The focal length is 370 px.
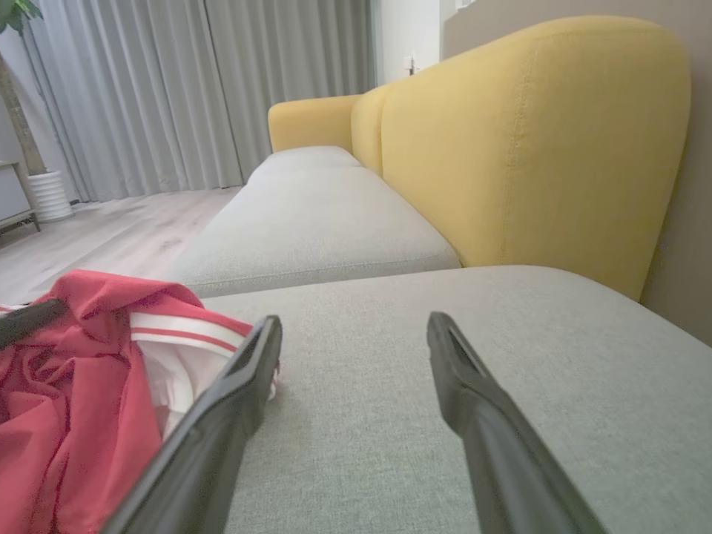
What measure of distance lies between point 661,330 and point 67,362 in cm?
46.6

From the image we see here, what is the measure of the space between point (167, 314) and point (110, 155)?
4121 millimetres

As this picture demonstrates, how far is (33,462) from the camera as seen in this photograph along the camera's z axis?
15.9 centimetres

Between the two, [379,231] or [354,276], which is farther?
[379,231]

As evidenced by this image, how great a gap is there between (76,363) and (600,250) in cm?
69.6

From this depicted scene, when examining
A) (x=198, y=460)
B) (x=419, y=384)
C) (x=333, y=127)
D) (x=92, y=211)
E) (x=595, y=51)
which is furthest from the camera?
(x=92, y=211)

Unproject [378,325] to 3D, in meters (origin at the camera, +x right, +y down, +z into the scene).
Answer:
(0.022, 0.057, 0.353)

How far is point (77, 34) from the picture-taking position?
3.138 metres

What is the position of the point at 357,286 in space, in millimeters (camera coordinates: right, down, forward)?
(2, 25, 452)

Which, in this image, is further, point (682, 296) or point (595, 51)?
point (682, 296)

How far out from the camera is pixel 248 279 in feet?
2.031

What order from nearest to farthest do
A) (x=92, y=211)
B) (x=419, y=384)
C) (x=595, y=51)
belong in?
(x=419, y=384), (x=595, y=51), (x=92, y=211)

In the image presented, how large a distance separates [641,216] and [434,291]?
0.411 meters

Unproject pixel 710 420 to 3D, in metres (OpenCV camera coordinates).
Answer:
(0.237, 0.102, 0.231)

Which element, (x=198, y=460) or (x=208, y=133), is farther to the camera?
(x=208, y=133)

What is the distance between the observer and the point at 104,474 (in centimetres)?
17.6

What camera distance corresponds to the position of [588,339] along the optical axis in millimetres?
320

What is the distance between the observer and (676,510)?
177 millimetres

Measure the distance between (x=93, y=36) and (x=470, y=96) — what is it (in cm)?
389.4

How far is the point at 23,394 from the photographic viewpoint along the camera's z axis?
182mm

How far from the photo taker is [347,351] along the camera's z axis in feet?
1.032

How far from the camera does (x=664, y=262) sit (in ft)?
2.059

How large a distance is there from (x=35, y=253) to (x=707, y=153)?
9.421ft
